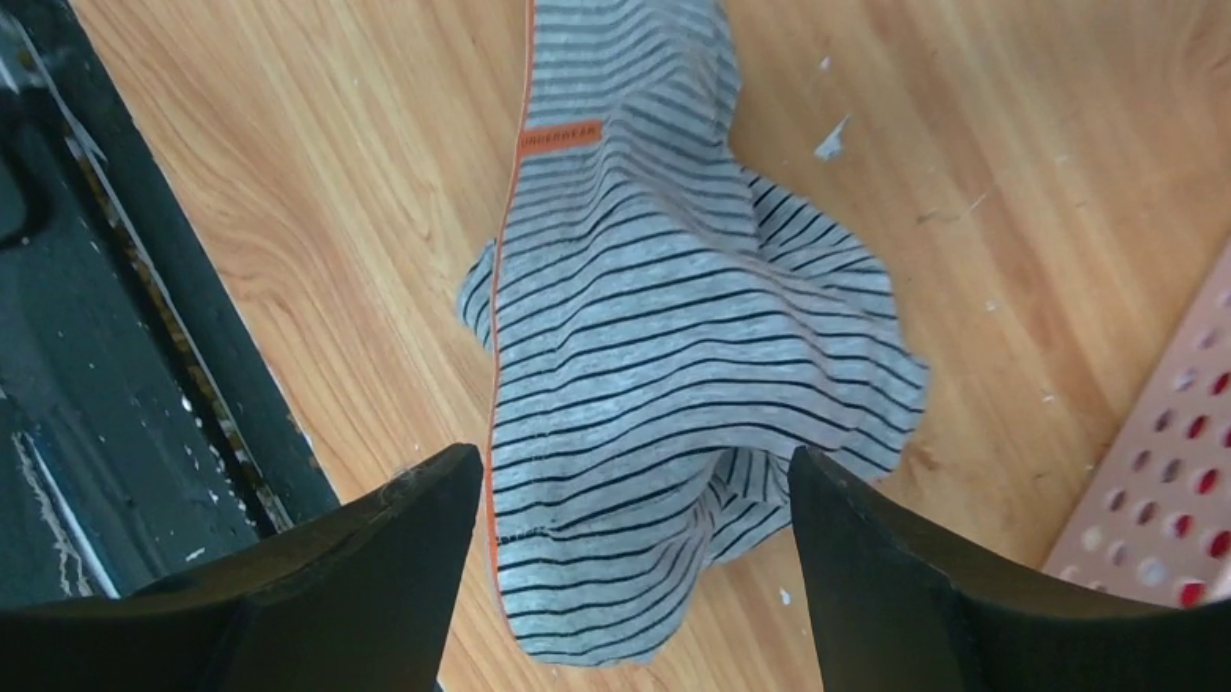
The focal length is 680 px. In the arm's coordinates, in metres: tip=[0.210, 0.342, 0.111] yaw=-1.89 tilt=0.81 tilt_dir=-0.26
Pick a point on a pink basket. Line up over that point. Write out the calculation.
Pink basket: pixel (1225, 439)
Going straight down, the gripper lands at: (641, 447)
Gap right in the image ~ 0.159 m
Gap up in the image ~ -0.001 m
Image right, in the arm's axes = (cos(yaw), sin(yaw)) = (cos(-1.89), sin(-1.89)) = (-0.314, -0.949)
Image up, in the arm's axes = (-sin(yaw), cos(yaw)) = (0.949, -0.314)
Move = gap right * image right + gap up * image up = 0.159 * (-0.314, -0.949) + (-0.001) * (0.949, -0.314) = (-0.051, -0.151) m
Goal = tip + move = (0.210, 0.342) + (-0.051, -0.151) = (0.159, 0.191) m
Length of the move = sqrt((-0.051)**2 + (-0.151)**2) = 0.159 m
Lined up already (within 0.02 m)? 0.159 >= 0.02, so no
